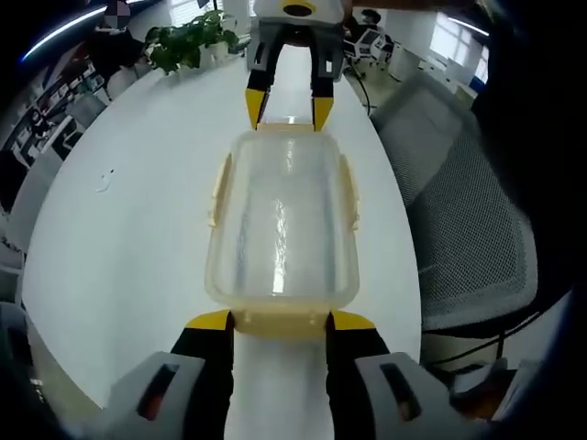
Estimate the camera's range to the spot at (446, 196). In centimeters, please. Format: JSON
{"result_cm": 21.8}

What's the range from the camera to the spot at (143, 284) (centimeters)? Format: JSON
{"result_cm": 20.4}

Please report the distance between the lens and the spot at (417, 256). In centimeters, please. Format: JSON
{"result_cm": 24.4}

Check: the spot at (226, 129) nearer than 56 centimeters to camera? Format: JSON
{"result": true}

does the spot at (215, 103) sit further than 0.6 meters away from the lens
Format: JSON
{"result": false}

